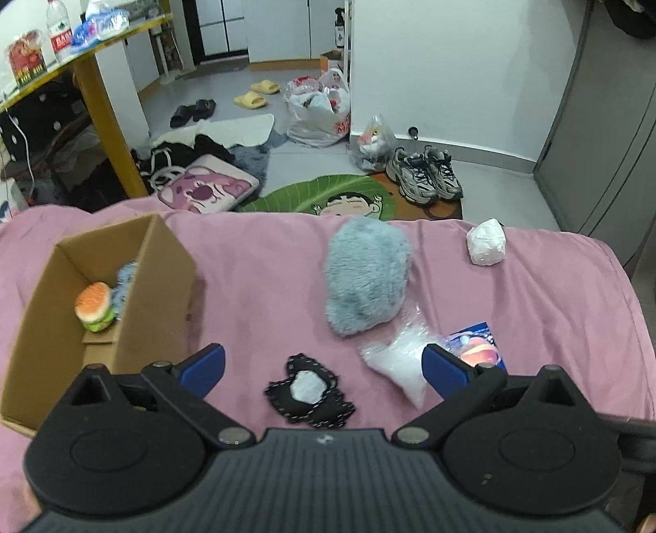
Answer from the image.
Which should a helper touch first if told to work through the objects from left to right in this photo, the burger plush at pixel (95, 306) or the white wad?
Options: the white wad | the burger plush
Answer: the burger plush
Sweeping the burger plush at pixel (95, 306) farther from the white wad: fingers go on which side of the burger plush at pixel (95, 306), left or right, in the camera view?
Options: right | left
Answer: right
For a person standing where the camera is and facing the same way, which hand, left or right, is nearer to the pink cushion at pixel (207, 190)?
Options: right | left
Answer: left
